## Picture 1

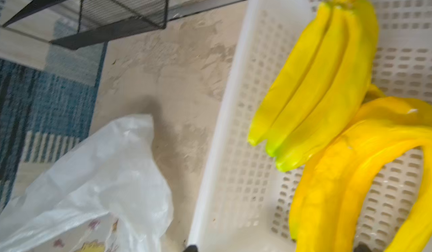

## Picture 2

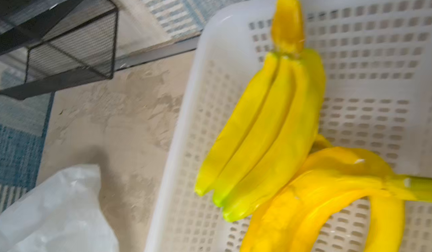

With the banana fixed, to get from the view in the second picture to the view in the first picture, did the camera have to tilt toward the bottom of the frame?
yes
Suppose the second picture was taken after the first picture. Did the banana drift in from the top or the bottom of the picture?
the top
